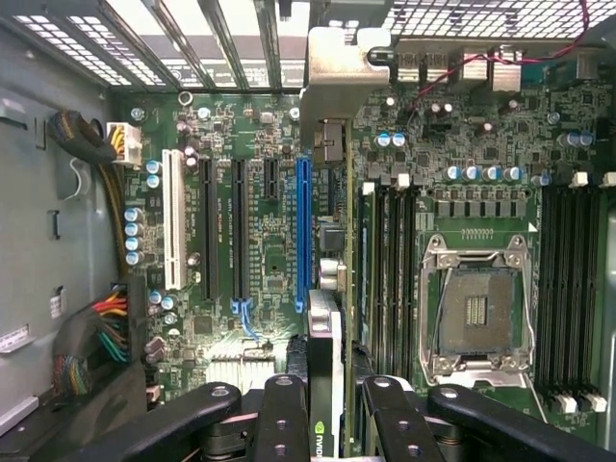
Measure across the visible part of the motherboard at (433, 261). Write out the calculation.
Actual size ≈ 31.6 cm
Edge pixels: (131, 269), (603, 258)
Apparent size = √((603 - 131)² + (269 - 258)²) = 472 px
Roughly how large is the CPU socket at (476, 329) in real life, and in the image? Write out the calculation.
Actual size ≈ 8.8 cm
Edge pixels: (476, 248), (476, 381)
Apparent size = 381 - 248 = 133 px
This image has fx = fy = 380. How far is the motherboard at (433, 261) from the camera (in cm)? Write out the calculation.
Distance = focal length × actual size / apparent size = 380 × 31.6 / 472 = 25.4 cm
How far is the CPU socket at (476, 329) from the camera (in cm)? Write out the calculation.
Distance = focal length × actual size / apparent size = 380 × 8.8 / 133 = 25.1 cm
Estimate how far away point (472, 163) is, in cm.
24.9
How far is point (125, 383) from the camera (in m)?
0.204
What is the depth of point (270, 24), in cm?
15.5
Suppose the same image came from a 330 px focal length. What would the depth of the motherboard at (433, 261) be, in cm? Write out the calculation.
Distance = focal length × actual size / apparent size = 330 × 31.6 / 472 = 22.1 cm
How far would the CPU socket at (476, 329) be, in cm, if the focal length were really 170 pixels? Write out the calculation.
Distance = focal length × actual size / apparent size = 170 × 8.8 / 133 = 11.2 cm
